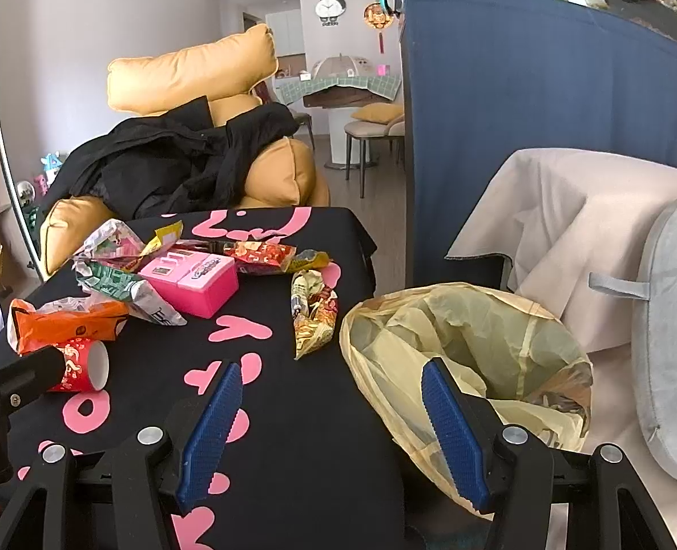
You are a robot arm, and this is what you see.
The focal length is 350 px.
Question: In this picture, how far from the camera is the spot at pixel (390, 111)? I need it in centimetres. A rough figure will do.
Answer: 211 cm

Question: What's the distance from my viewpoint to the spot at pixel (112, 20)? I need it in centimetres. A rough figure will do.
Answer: 188 cm

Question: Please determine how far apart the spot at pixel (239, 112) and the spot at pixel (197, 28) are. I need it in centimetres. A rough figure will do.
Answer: 342 cm

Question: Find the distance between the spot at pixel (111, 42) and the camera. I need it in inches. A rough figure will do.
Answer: 77 in

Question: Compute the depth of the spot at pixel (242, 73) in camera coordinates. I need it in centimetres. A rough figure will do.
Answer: 105 cm

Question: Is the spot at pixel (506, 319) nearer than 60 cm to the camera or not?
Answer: yes

